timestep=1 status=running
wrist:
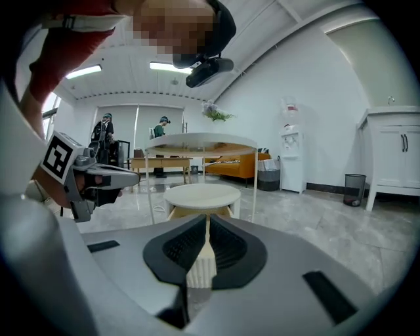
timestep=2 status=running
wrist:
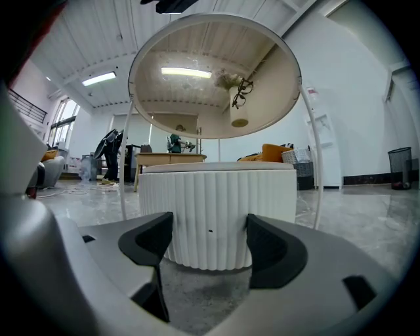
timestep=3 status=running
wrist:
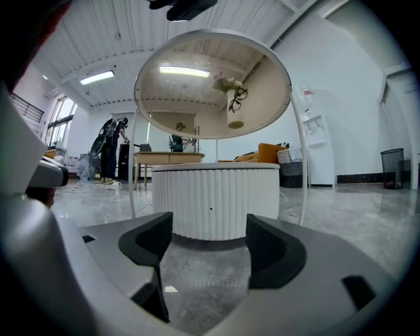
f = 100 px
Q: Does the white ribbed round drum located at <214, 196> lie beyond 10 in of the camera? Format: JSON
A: {"estimate": false}
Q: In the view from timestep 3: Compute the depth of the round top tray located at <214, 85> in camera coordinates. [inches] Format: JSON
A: {"estimate_in": 10.2}
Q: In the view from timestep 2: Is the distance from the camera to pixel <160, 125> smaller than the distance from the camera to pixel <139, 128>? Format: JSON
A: {"estimate": true}
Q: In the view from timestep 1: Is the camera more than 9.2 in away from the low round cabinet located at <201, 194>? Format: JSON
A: {"estimate": true}
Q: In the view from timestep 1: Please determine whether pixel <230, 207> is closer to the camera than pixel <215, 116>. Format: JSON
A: {"estimate": true}
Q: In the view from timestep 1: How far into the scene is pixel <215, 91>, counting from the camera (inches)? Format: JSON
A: {"estimate_in": 119.3}
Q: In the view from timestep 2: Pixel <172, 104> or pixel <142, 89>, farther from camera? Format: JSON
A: {"estimate": "pixel <172, 104>"}
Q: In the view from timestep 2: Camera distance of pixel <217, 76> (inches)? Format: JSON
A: {"estimate_in": 8.6}
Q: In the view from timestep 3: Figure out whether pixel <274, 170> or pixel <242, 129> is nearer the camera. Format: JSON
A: {"estimate": "pixel <274, 170>"}
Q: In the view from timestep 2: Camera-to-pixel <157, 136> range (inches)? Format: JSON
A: {"estimate_in": 132.8}
